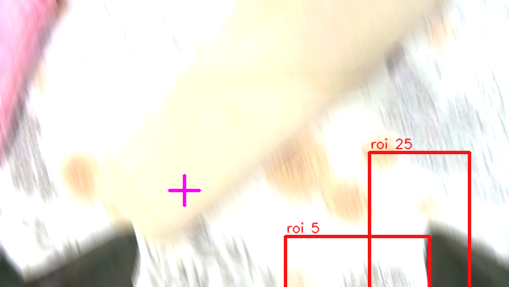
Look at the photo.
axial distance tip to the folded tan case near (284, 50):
17.5 centimetres
